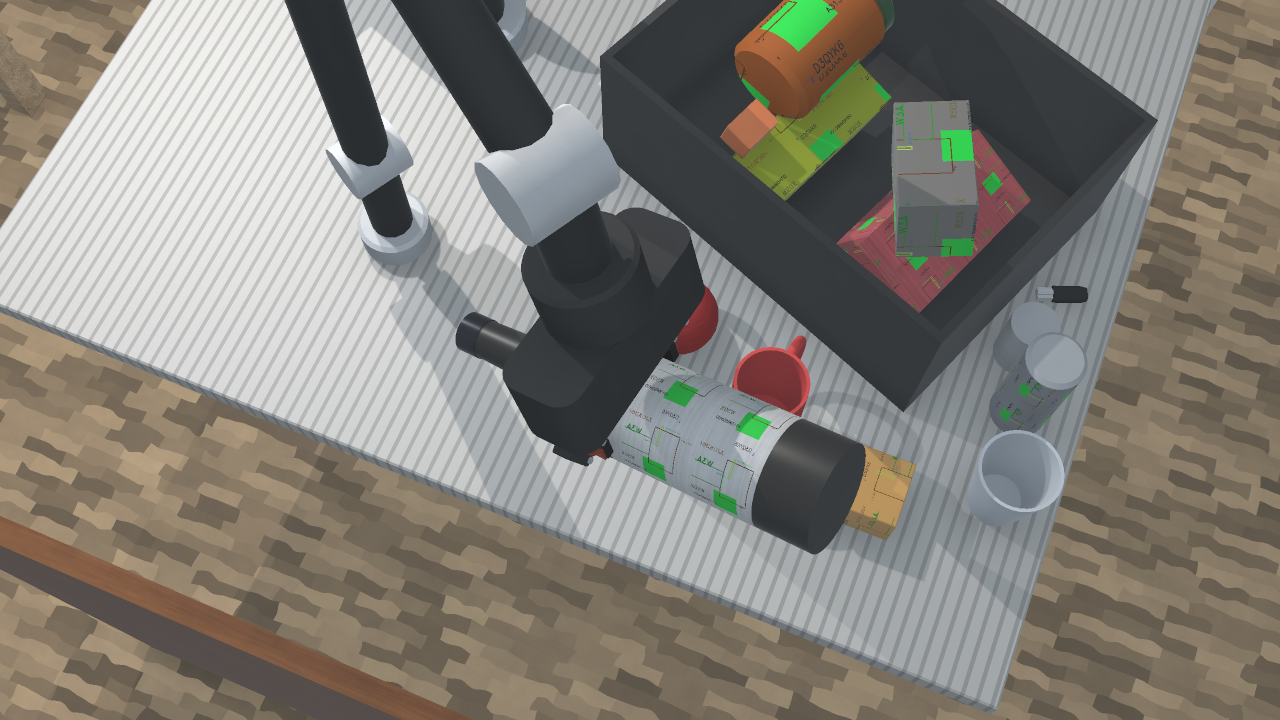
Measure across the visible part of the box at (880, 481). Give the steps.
Physical size ≈ 7.2 cm
Opposite edges: (864, 531), (890, 455)
Size in pixels = sqrt((890 - 864)^2 + (531 - 455)^2) = 80 px
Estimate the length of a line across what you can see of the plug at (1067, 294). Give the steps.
Physical size ≈ 4.9 cm
Opposite edges: (1036, 294), (1087, 294)
Size in pixels = 1087 - 1036 = 51 px
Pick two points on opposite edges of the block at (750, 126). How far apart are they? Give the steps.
Physical size ≈ 4.7 cm
Opposite edges: (730, 147), (767, 110)
Size in pixels = sqrt((767 - 730)^2 + (147 - 110)^2) = 52 px
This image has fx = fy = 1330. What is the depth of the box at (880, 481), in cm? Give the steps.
Depth = focal length * physical size / size in pixels = 1330 * 7.2 / 80 = 119.7 cm
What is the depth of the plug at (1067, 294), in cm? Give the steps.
Depth = focal length * physical size / size in pixels = 1330 * 4.9 / 51 = 127.8 cm
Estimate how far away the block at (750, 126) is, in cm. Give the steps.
Depth = focal length * physical size / size in pixels = 1330 * 4.7 / 52 = 120.2 cm
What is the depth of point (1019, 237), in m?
1.323
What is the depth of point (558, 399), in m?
0.766
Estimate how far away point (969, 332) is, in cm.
121.1
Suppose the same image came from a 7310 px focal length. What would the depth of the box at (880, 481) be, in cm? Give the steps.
Depth = focal length * physical size / size in pixels = 7310 * 7.2 / 80 = 657.9 cm
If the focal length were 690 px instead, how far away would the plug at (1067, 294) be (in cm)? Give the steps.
Depth = focal length * physical size / size in pixels = 690 * 4.9 / 51 = 66.3 cm
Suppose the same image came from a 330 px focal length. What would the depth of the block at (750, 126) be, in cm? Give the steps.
Depth = focal length * physical size / size in pixels = 330 * 4.7 / 52 = 29.8 cm
